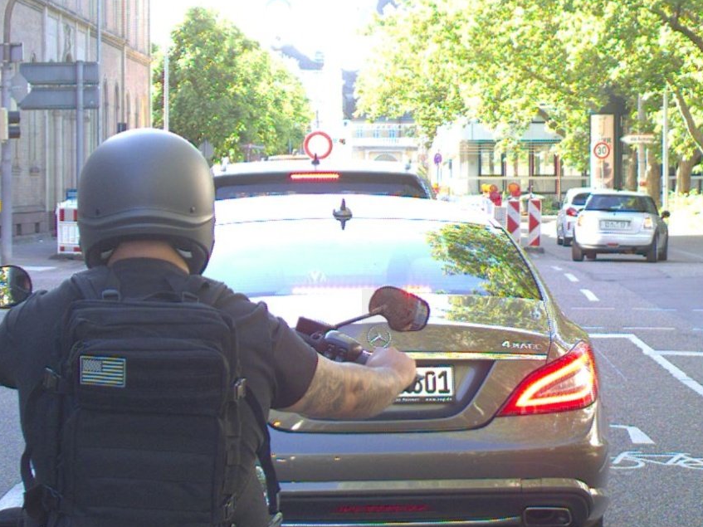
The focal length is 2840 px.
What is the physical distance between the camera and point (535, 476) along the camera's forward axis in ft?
31.8

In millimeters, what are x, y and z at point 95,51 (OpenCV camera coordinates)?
(-6831, -5650, 76084)

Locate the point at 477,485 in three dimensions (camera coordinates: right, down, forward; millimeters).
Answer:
(428, 746, 9639)

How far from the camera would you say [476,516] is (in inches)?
379

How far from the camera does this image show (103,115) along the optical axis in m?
77.6

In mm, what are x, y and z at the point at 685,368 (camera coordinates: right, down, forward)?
(2678, 839, 22714)

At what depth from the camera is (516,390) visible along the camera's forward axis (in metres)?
9.75

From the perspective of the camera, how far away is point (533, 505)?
380 inches

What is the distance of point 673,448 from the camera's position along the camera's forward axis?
52.3 feet

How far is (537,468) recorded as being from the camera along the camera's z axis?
966 centimetres

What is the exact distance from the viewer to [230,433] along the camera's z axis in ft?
16.1

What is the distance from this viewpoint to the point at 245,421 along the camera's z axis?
503cm
